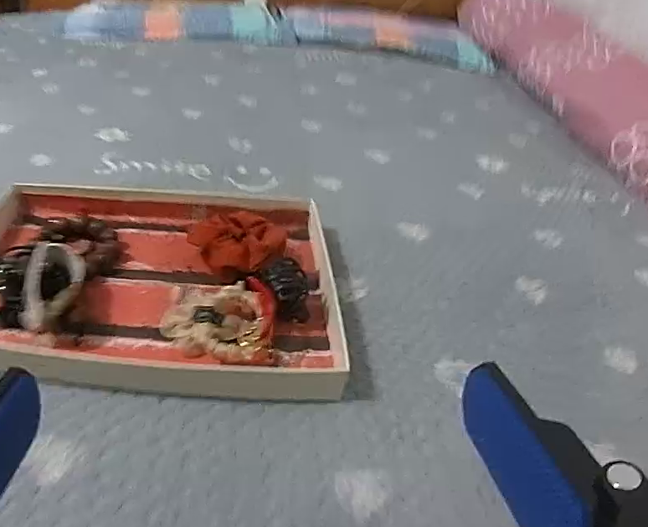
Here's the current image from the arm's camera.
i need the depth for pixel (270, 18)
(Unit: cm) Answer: 133.8 centimetres
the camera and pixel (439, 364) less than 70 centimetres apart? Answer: yes
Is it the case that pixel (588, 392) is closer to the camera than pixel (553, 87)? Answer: yes
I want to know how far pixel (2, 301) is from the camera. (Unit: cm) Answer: 36.9 centimetres
